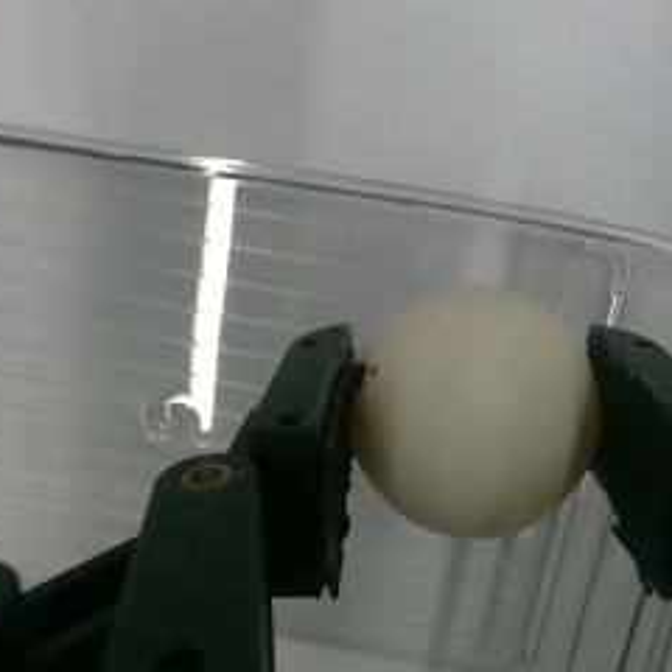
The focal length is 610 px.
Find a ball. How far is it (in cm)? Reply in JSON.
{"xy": [474, 413], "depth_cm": 7.5}
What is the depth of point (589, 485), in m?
0.195
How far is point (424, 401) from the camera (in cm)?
7.7
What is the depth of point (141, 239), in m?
0.182
